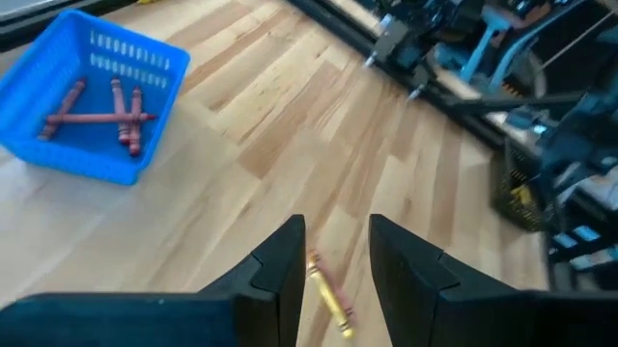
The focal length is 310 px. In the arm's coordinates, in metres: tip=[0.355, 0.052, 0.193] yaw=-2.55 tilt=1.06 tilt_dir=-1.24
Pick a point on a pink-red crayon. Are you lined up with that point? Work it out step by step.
Pink-red crayon: pixel (50, 128)
Going straight down, the gripper lands at: (220, 335)
Offset right in the picture ~ -0.181 m
Offset up in the picture ~ 0.150 m
Picture right, in the arm's axes = (cos(yaw), sin(yaw)) = (cos(-2.55), sin(-2.55)) = (-0.830, -0.558)
Picture up, in the arm's axes = (-sin(yaw), cos(yaw)) = (0.558, -0.830)
Move = offset right * picture right + offset up * picture up = -0.181 * (-0.830, -0.558) + 0.150 * (0.558, -0.830) = (0.234, -0.024) m
Goal = tip + move = (0.355, 0.052) + (0.234, -0.024) = (0.589, 0.028) m
Distance to move = sqrt(0.234**2 + (-0.024)**2) = 0.235 m
Lined up (within 0.02 m)? 0.235 >= 0.02, so no
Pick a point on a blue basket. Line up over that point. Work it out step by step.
Blue basket: pixel (84, 47)
Going straight down, the gripper lands at: (220, 335)
Offset right in the picture ~ -0.189 m
Offset up in the picture ~ 0.241 m
Picture right, in the arm's axes = (cos(yaw), sin(yaw)) = (cos(-2.55), sin(-2.55)) = (-0.830, -0.558)
Picture up, in the arm's axes = (-sin(yaw), cos(yaw)) = (0.558, -0.830)
Move = offset right * picture right + offset up * picture up = -0.189 * (-0.830, -0.558) + 0.241 * (0.558, -0.830) = (0.291, -0.095) m
Goal = tip + move = (0.355, 0.052) + (0.291, -0.095) = (0.646, -0.043) m
Distance to move = sqrt(0.291**2 + (-0.095)**2) = 0.306 m
Lined up before the move (within 0.02 m)? 0.306 >= 0.02, so no
